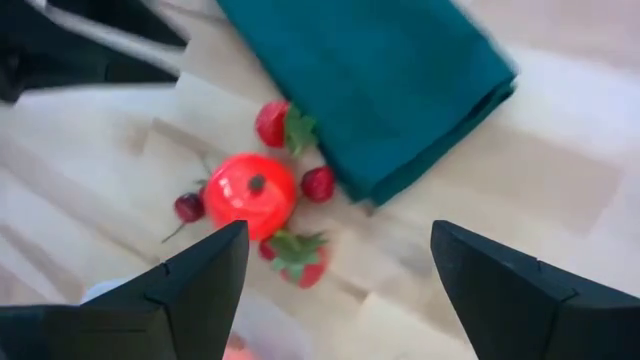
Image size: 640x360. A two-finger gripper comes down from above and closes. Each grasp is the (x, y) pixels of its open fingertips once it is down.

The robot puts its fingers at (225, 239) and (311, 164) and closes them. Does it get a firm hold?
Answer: Yes

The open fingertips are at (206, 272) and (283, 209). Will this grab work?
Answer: No

